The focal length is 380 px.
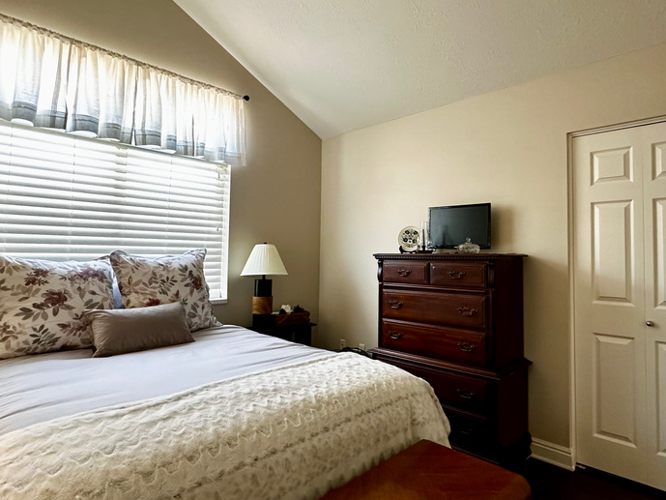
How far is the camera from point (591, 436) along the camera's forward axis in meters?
2.07

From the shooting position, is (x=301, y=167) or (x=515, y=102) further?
(x=301, y=167)

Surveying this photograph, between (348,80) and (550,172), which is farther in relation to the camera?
(348,80)

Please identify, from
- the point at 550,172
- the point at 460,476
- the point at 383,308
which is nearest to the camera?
the point at 460,476

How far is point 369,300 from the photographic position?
3454mm

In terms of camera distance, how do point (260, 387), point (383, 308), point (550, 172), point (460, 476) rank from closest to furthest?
point (460, 476), point (260, 387), point (550, 172), point (383, 308)

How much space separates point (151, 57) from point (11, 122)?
996 millimetres

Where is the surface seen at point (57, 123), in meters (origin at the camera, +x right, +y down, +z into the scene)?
(-1.66, -0.78, 2.59)

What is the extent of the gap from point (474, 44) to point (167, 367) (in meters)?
2.47

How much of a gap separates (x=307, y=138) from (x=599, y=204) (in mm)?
2754

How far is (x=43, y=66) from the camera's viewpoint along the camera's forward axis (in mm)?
2565

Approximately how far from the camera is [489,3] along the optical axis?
2.02 m

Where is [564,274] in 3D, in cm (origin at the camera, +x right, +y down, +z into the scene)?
(144, 15, 217)

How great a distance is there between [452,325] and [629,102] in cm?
165

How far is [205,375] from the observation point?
160 centimetres

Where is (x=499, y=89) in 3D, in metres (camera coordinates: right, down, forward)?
(1.18, -1.13, 2.49)

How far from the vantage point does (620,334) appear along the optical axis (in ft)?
6.46

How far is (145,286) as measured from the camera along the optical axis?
2.52m

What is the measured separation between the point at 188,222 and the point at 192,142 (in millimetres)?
632

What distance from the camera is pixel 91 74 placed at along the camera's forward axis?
273 centimetres

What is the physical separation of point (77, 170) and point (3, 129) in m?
0.40

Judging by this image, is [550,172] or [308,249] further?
[308,249]

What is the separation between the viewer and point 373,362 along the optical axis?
66.4 inches
